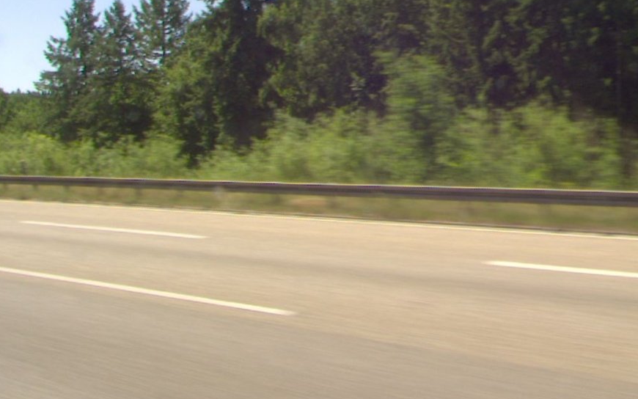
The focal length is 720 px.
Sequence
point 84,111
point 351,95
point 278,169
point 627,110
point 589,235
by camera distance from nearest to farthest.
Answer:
point 589,235 → point 278,169 → point 627,110 → point 351,95 → point 84,111

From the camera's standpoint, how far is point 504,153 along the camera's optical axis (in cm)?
2279

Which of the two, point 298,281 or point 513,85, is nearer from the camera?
point 298,281

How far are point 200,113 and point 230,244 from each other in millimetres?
56539

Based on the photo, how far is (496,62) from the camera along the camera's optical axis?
4596 cm

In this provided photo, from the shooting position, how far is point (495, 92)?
1905 inches

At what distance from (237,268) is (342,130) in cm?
1636

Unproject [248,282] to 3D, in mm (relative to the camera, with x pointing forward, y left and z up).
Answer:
(8999, 811, -946)

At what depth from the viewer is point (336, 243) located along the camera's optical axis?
41.5ft

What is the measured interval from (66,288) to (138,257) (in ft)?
8.53

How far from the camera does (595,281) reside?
8.40m

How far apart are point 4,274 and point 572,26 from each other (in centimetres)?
4183

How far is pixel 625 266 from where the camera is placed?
30.9 feet

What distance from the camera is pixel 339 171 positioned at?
24.2m

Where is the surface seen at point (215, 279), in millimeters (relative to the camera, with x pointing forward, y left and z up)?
(9309, 1229, -932)

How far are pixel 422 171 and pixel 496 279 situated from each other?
475 inches

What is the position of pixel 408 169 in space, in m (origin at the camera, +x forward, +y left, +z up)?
(22.22, -2.79, 0.87)

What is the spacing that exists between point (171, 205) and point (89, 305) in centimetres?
1432

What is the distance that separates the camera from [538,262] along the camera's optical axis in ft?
32.5

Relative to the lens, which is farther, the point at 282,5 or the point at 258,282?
the point at 282,5

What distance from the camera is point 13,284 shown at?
9.19 metres

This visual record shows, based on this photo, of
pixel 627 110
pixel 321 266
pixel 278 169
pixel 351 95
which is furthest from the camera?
pixel 351 95
